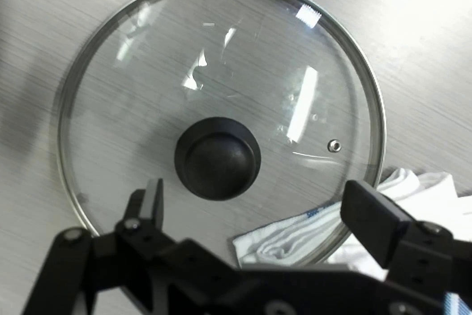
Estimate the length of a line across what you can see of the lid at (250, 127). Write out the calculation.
True size: about 25.4 cm
Edge pixels: (58, 127), (384, 127)
Size in pixels = 384 - 58 = 326 px
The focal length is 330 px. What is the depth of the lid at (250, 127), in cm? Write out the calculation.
Distance from the camera = focal length * true size / size in pixels = 330 * 25.4 / 326 = 25.7 cm
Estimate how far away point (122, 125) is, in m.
0.260
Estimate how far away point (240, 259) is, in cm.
27.9
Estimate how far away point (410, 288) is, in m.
0.082
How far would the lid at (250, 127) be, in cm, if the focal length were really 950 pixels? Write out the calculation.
Distance from the camera = focal length * true size / size in pixels = 950 * 25.4 / 326 = 74.0 cm
